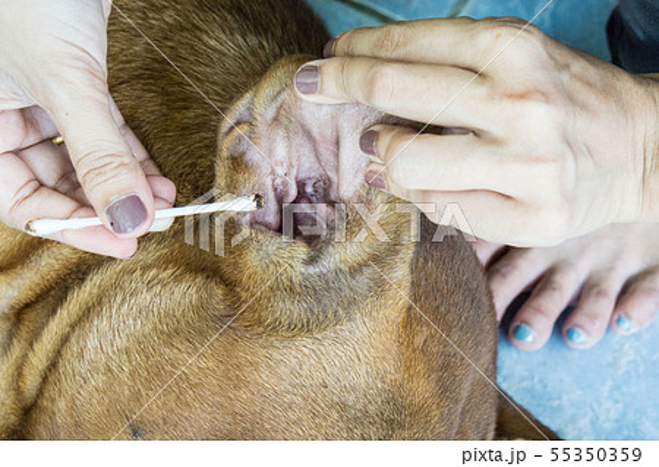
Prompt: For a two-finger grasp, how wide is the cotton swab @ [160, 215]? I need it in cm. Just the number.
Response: 0.5

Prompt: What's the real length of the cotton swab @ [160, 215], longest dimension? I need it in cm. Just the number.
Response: 7.2

